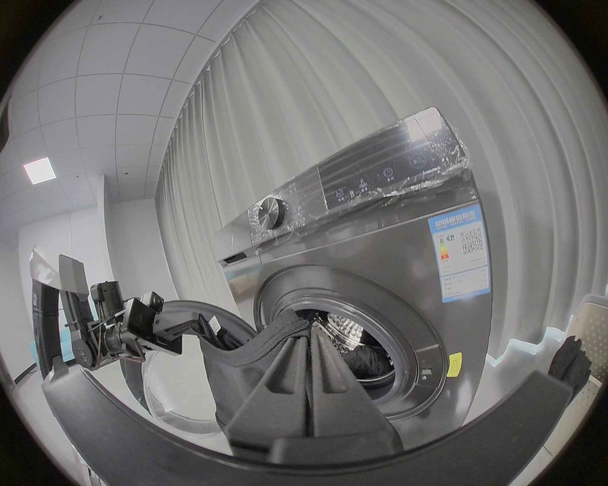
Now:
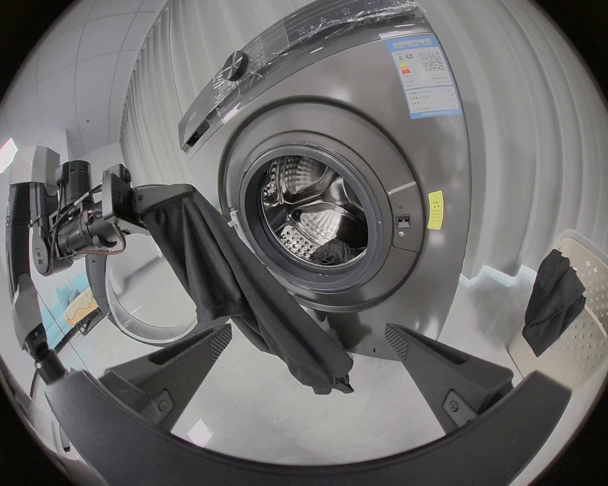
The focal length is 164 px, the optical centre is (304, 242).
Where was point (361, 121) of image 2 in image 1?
[394, 299]
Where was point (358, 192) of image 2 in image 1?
[387, 348]
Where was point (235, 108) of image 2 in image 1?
[272, 253]
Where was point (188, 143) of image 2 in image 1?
[225, 260]
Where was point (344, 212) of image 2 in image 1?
hidden
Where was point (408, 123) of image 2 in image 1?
[438, 306]
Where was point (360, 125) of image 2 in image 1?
[393, 301]
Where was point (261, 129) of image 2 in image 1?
[297, 279]
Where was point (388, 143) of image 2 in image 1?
[417, 317]
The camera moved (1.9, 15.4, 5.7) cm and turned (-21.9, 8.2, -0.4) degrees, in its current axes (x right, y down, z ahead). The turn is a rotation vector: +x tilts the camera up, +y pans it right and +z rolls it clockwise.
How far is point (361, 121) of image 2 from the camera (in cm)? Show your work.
In image 1: (394, 299)
Lens distortion: too large to triangulate
Depth by eye ~ 18.0 cm
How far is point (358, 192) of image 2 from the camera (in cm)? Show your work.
In image 1: (387, 348)
Lens distortion: too large to triangulate
Depth by eye ~ 23.3 cm
